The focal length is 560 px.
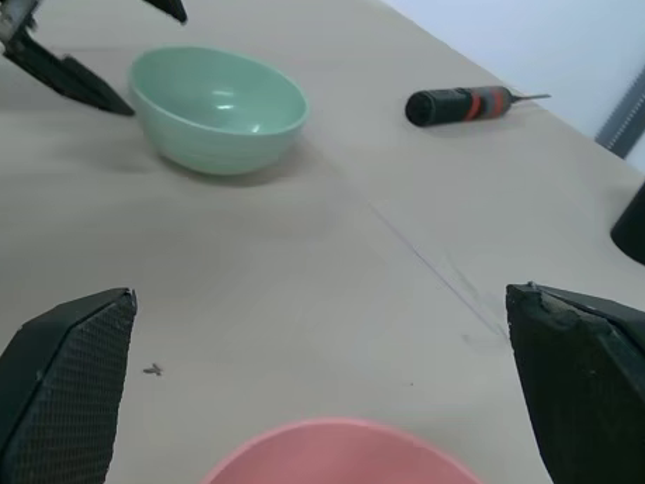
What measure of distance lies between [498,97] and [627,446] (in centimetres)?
60.2

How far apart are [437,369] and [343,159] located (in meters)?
0.21

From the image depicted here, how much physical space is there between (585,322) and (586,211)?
0.52 metres

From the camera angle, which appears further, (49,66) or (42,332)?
(49,66)

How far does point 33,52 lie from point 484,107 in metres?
0.46

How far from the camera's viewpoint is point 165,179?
1.258 feet

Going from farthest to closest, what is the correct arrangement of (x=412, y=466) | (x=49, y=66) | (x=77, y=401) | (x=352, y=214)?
(x=352, y=214)
(x=49, y=66)
(x=412, y=466)
(x=77, y=401)

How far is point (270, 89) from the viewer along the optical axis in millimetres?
461

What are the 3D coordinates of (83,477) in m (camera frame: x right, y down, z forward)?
(-0.032, 0.032, 0.072)

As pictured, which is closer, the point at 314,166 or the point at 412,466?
the point at 412,466

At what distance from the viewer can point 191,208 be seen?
0.37m

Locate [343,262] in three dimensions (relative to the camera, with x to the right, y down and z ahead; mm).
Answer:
(14, 14, 381)

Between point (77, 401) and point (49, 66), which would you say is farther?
point (49, 66)

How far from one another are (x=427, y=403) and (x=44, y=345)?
26.7cm

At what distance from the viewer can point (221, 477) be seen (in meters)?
0.19

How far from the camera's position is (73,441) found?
0.07 m

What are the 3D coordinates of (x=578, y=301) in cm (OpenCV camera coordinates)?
(3.8, 0.9, 8.6)

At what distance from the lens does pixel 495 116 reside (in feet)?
2.12

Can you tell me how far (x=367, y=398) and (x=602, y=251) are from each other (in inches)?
12.05

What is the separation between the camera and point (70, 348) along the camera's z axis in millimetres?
70

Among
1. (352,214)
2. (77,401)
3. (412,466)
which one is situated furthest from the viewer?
(352,214)

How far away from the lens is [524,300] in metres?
0.10

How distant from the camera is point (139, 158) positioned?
39.2 centimetres
